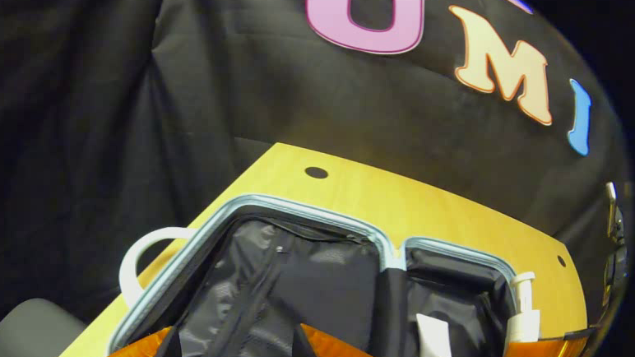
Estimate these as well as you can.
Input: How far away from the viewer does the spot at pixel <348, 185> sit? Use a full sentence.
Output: The distance from the camera to the spot at pixel <348, 185> is 589 millimetres.
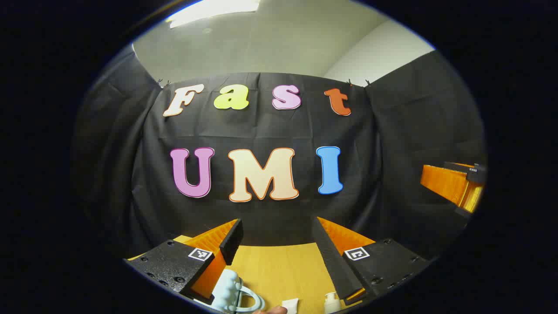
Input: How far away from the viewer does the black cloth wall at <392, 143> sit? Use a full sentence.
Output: The distance from the camera to the black cloth wall at <392, 143> is 754 millimetres.
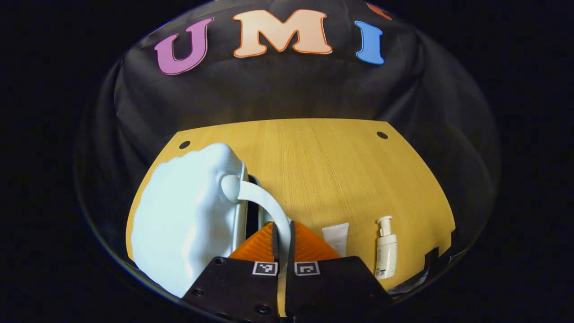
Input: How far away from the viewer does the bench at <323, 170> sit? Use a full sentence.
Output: The distance from the camera to the bench at <323, 170> is 358 millimetres.
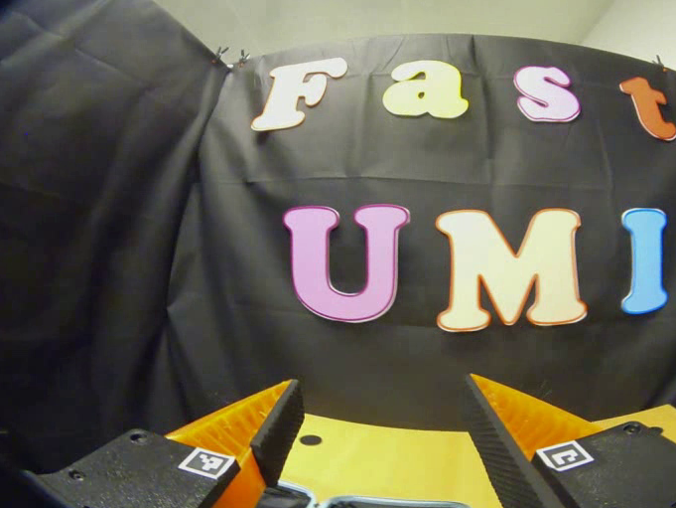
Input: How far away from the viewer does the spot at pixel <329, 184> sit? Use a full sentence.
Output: The distance from the camera to the spot at pixel <329, 184> is 762 millimetres.
